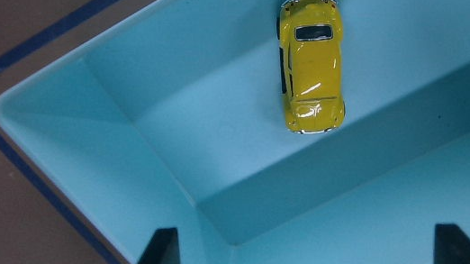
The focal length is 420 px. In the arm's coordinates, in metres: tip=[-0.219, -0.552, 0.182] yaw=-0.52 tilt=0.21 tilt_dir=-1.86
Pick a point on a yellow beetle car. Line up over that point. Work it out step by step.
Yellow beetle car: at (310, 27)
Spot straight below the gripper: (275, 84)
Error right in the image ~ 0.023 m
Error up in the image ~ 0.051 m
Image right, in the arm's axes = (cos(yaw), sin(yaw)) = (cos(-0.52), sin(-0.52)) = (0.868, -0.497)
Image up, in the arm's axes = (-sin(yaw), cos(yaw)) = (0.497, 0.868)
Move = error right * image right + error up * image up = 0.023 * (0.868, -0.497) + 0.051 * (0.497, 0.868) = (0.045, 0.033) m
Goal = tip + move = (-0.219, -0.552) + (0.045, 0.033) = (-0.174, -0.519) m
Distance to move = sqrt(0.045**2 + 0.033**2) = 0.056 m
Lined up before the move (within 0.02 m)? 0.056 >= 0.02, so no
